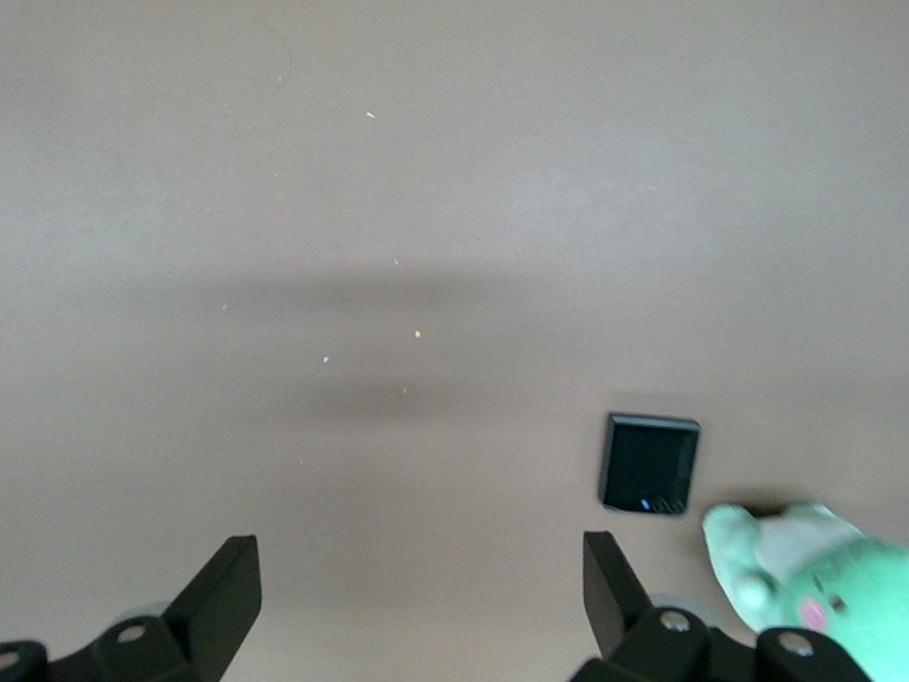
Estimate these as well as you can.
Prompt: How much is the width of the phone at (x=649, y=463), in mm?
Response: 74

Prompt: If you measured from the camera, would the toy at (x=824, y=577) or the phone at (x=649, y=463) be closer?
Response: toy

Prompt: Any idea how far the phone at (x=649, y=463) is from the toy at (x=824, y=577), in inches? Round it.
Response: 6

